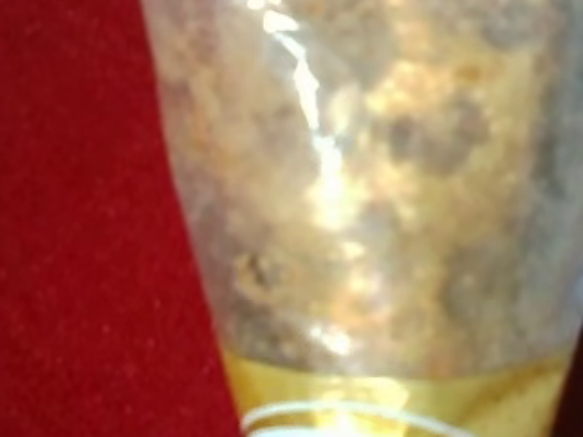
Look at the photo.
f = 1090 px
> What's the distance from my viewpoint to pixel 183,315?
7.5 inches
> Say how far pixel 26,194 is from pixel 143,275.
1.0 inches
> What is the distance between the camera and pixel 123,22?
8.0 inches
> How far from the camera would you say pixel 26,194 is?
7.6 inches
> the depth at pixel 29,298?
7.4 inches
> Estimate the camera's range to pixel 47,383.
7.3 inches
